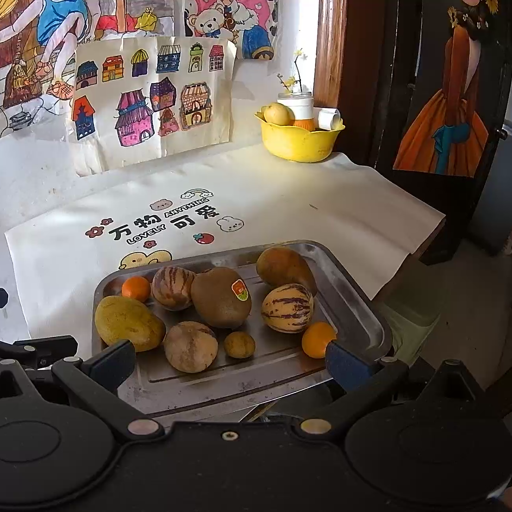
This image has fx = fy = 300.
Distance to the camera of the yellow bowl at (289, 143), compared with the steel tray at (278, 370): farther.
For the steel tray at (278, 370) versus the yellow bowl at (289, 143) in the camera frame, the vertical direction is down.
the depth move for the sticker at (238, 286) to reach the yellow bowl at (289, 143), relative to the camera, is farther
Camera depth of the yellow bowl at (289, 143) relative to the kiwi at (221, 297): farther.
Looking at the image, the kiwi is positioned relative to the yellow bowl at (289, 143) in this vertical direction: down.
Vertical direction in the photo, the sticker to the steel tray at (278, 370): down.
